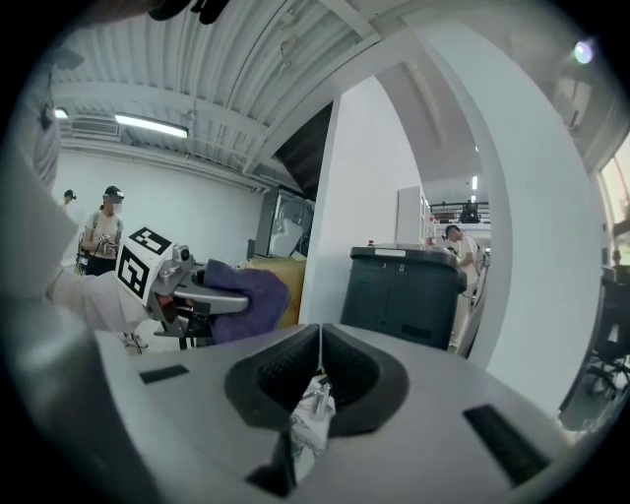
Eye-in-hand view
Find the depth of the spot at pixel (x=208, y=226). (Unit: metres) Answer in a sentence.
The spot at pixel (x=208, y=226) has a depth from the camera of 2.549 metres.
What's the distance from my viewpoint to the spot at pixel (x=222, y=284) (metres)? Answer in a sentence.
The distance from the camera to the spot at pixel (x=222, y=284) is 0.178 metres.
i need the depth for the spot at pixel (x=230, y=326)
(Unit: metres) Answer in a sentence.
In camera coordinates, the spot at pixel (x=230, y=326) has a depth of 0.174 metres.
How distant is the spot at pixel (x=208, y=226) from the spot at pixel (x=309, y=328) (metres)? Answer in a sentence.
Measured point to point, the spot at pixel (x=309, y=328) and the spot at pixel (x=208, y=226) are 3.373 metres apart.
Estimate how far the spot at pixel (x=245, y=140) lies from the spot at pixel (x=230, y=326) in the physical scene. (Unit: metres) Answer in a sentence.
The segment joining the spot at pixel (x=230, y=326) and the spot at pixel (x=245, y=140) has a length of 2.682 metres.
